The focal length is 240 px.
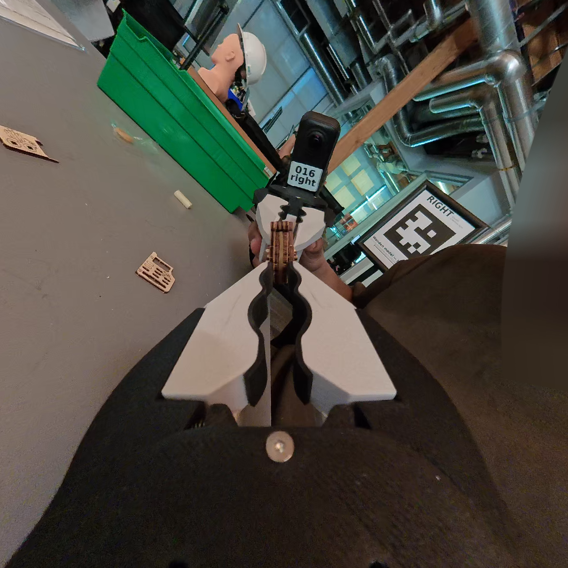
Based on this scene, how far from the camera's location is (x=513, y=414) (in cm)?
16.5

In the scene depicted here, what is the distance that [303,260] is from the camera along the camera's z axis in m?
0.338

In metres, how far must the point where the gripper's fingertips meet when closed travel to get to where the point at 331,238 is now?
4.821

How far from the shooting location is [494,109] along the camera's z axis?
205.0cm

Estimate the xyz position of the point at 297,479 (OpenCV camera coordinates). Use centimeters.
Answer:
(0.3, 3.7, 4.5)

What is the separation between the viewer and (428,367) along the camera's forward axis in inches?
8.83

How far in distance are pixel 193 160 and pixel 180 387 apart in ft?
1.476

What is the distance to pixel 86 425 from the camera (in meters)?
0.109

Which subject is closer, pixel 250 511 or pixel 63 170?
pixel 250 511

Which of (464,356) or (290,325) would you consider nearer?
(464,356)

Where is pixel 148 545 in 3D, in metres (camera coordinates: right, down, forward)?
(-0.022, 0.042, 0.038)

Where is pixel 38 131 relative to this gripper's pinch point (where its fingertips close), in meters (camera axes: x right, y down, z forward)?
(-0.208, -0.115, 0.049)

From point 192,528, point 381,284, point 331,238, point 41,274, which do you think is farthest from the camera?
point 331,238

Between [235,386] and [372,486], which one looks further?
[235,386]

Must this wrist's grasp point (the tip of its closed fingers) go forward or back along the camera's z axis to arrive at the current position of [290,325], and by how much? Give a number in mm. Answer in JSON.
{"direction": "forward", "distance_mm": 328}

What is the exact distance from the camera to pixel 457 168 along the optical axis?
298.8cm

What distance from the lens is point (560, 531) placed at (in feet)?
0.394

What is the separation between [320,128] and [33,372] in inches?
11.56

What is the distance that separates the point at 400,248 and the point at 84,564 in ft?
2.928

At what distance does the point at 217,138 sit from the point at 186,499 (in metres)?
0.464

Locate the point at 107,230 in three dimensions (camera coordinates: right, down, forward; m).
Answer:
(-0.143, -0.044, 0.194)

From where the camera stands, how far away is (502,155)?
222.8cm

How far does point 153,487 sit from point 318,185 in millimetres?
308

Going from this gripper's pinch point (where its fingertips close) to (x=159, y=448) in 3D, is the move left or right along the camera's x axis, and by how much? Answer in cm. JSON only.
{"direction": "left", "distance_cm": 2.6}

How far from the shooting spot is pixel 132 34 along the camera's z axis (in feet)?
1.059

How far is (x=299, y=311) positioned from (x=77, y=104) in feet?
1.234

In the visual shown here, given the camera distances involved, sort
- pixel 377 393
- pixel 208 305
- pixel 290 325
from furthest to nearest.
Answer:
pixel 290 325 → pixel 208 305 → pixel 377 393
